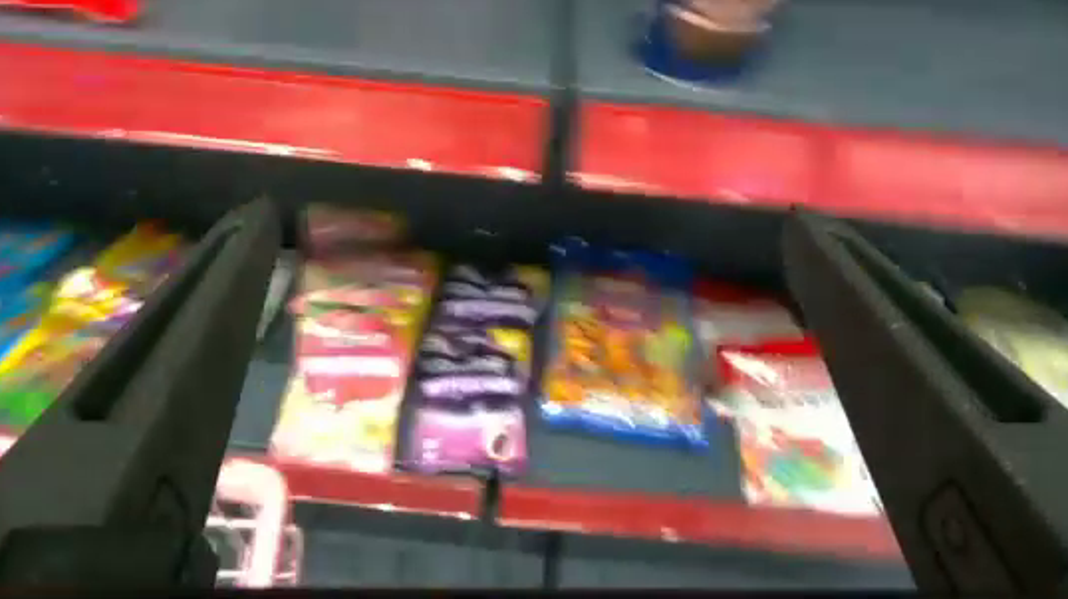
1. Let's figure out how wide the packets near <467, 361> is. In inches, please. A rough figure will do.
5
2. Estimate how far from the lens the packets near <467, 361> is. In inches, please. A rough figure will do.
27
